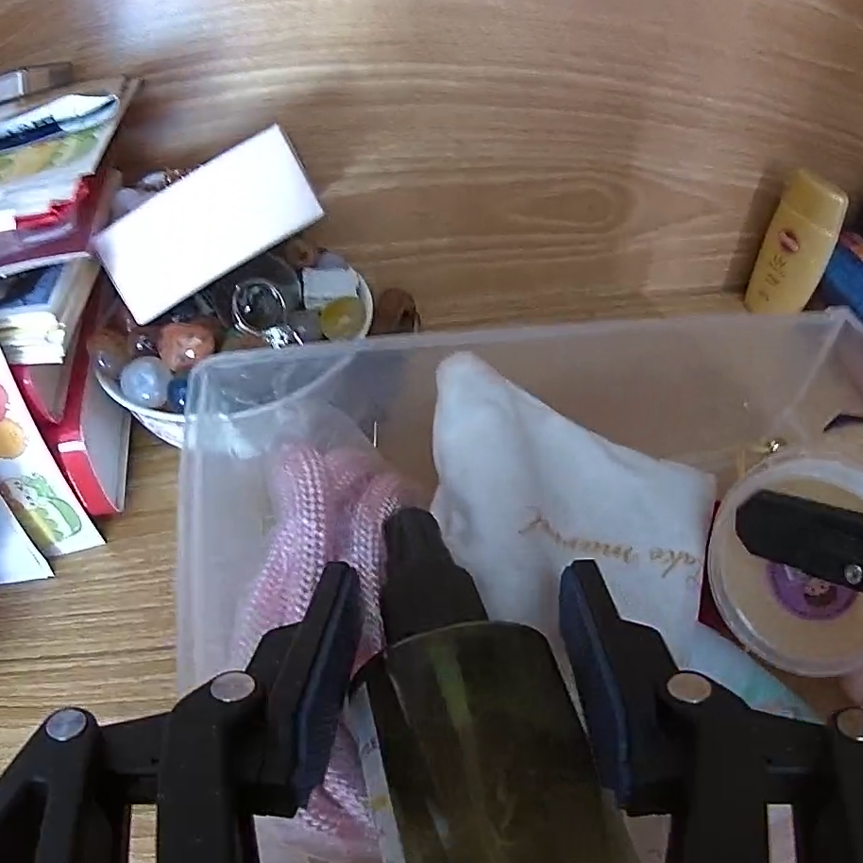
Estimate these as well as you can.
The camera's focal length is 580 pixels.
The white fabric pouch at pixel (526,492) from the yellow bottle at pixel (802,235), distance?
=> About 270 mm, straight-line.
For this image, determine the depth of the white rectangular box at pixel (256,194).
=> Somewhere near 158 mm.
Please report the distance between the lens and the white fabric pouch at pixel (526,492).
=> It's roughly 141 mm from the lens.
